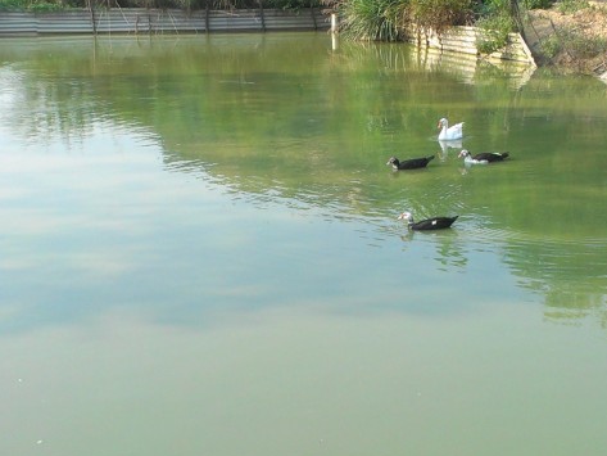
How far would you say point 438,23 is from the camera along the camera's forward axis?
21.8m

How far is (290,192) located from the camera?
363 inches

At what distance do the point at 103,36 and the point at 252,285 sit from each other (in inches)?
951

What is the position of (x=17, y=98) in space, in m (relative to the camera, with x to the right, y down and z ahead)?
(-4.68, -2.12, 16.19)

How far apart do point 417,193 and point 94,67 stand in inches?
518

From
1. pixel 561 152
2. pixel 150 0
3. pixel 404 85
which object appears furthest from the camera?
pixel 150 0

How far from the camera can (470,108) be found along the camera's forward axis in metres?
13.7

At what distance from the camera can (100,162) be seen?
35.3 feet

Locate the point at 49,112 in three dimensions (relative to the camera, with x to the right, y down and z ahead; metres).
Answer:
(-3.71, -1.69, 14.47)

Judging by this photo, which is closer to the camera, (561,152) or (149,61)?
(561,152)

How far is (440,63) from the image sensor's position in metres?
19.5

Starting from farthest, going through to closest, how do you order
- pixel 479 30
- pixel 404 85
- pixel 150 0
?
pixel 150 0, pixel 479 30, pixel 404 85

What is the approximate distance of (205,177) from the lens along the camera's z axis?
988 centimetres

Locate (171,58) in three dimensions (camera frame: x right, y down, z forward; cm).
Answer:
(-298, -382, 2229)

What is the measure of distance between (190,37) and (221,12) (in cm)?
193

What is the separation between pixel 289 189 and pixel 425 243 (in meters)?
2.13

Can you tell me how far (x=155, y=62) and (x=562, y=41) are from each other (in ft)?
28.5

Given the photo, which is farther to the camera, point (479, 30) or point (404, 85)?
point (479, 30)

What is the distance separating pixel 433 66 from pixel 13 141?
31.1 ft

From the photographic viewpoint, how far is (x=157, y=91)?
1634 centimetres

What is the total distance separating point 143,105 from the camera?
14758 mm

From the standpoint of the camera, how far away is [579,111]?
13.2 metres
